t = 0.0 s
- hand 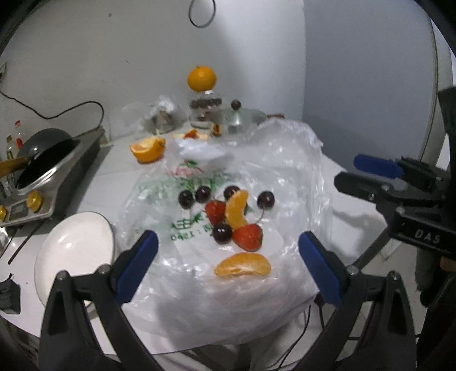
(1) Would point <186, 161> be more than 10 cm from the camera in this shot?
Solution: yes
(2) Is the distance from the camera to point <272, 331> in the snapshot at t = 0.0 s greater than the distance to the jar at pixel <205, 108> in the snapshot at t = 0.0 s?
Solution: no
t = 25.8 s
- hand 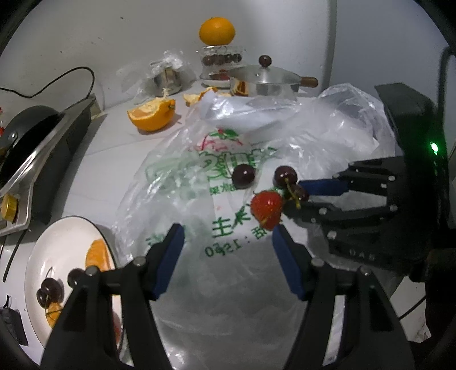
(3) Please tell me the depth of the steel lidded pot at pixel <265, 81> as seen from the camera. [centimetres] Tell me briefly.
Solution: 29.1 cm, roughly.
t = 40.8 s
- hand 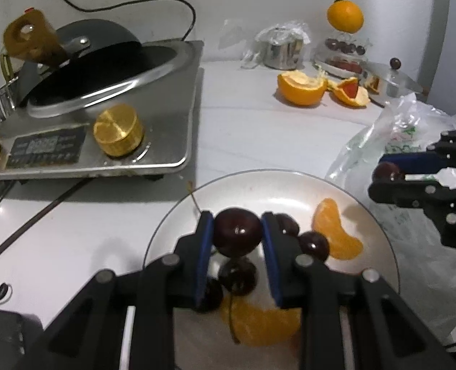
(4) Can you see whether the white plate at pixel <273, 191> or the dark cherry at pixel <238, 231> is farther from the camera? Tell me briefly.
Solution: Looks like the white plate.
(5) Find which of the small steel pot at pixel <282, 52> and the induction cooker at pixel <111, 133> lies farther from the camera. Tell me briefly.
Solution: The small steel pot sits farther back.
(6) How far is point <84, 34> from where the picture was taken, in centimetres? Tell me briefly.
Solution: I'd estimate 23.7 cm.
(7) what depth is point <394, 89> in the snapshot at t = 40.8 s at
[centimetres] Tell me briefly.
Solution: It's roughly 32.7 cm from the lens.
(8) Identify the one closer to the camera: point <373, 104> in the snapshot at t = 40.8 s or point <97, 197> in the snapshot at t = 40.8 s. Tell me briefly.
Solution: Point <97, 197> in the snapshot at t = 40.8 s is closest.
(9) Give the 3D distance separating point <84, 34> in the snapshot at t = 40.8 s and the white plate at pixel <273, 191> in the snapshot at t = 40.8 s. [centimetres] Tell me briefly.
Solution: ~36.8 cm
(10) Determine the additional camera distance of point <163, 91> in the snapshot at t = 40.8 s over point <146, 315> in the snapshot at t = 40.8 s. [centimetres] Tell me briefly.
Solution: Around 16.0 cm, I think.
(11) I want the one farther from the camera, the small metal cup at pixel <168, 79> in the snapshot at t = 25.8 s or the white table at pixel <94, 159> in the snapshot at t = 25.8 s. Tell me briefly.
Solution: The small metal cup is further.
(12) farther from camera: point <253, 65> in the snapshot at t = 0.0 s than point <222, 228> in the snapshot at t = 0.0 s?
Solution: yes
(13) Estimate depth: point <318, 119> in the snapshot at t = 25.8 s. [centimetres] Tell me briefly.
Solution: That's 17.7 cm.
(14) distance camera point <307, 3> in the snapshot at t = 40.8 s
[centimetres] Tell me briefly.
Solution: It's roughly 43.4 cm from the lens.
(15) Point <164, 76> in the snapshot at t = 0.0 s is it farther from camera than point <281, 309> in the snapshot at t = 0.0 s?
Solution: yes
